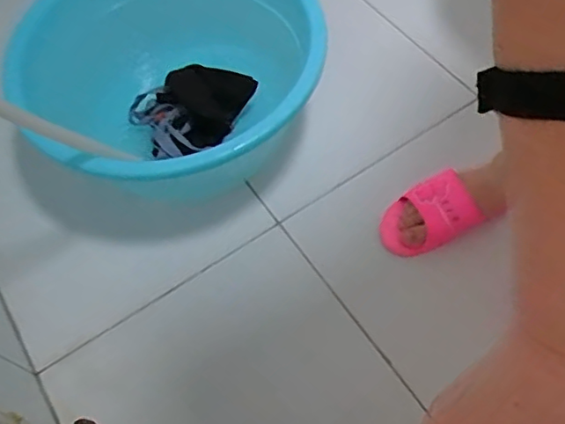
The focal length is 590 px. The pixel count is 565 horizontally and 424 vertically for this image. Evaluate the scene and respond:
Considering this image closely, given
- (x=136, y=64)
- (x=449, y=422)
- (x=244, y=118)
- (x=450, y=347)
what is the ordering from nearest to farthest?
(x=449, y=422), (x=450, y=347), (x=244, y=118), (x=136, y=64)

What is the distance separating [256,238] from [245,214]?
0.044 meters

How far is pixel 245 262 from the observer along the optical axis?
0.862 meters

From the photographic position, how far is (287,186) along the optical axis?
92.3 centimetres

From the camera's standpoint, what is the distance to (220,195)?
2.931 ft

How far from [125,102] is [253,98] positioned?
0.856 ft

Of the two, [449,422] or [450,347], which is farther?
[450,347]

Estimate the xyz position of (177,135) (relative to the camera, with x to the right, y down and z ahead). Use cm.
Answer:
(-16.0, -11.6, 90.4)

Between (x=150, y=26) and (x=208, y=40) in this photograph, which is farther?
(x=208, y=40)

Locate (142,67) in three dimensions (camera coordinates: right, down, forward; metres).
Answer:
(-0.251, -0.259, 1.062)

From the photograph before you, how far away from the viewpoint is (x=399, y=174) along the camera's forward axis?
0.935 metres

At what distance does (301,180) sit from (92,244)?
1.074 feet

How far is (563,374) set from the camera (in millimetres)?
289

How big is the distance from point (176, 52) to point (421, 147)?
1.716 ft

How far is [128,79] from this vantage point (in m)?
1.041

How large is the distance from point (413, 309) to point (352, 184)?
0.215 metres

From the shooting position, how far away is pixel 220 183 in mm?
897

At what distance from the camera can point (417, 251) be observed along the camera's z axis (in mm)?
827

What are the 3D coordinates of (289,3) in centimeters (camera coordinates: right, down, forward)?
(1.6, -51.1, 145.4)

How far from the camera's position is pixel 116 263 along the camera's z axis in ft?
2.738

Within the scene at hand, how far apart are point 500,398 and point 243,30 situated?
45.48 inches

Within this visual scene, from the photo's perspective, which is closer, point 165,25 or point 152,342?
point 152,342

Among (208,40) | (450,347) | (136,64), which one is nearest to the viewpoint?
(450,347)
